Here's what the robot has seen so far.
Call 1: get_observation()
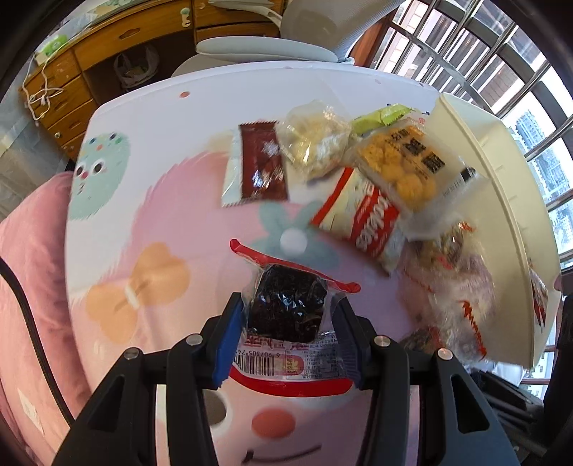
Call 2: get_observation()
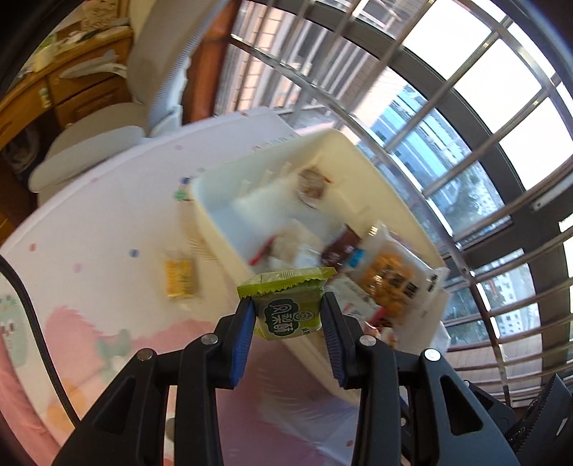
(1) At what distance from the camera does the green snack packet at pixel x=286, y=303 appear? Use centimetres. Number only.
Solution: 11.3
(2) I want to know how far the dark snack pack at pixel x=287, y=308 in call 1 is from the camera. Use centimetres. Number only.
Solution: 10.6
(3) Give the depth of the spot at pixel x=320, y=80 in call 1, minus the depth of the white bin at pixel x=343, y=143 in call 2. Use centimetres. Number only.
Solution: -6.7
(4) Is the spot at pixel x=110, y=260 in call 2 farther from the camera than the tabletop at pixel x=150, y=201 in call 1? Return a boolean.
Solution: true
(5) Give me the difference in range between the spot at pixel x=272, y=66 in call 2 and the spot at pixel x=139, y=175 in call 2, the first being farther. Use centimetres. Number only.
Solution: 17.2
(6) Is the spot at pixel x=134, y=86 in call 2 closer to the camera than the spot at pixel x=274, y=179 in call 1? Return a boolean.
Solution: false
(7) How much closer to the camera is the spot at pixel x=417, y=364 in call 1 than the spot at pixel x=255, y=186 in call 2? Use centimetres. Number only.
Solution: 23.9
